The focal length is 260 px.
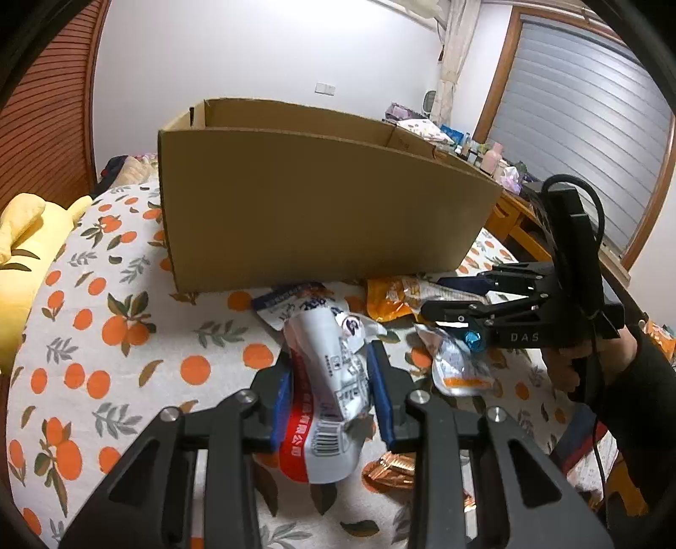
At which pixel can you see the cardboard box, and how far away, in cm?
(317, 210), 17.0 cm

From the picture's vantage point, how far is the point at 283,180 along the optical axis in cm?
14.4

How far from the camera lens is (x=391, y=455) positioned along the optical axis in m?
0.126

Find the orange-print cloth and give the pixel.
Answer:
(85, 338)

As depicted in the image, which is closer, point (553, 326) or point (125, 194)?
point (553, 326)

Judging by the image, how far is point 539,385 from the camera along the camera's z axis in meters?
0.193

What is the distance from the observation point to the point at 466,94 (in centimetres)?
155.1

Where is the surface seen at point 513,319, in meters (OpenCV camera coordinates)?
(0.122, 0.027, 0.146)

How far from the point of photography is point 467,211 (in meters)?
0.227

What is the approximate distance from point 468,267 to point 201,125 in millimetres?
388

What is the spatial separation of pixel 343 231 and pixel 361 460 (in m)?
0.157

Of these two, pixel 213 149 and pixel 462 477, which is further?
pixel 213 149

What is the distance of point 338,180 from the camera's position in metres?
0.157

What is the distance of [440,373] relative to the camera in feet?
0.539

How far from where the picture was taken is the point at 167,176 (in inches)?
4.46

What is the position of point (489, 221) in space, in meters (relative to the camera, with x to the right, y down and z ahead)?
(0.896, -0.346, 1.295)

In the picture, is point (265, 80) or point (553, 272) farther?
point (265, 80)
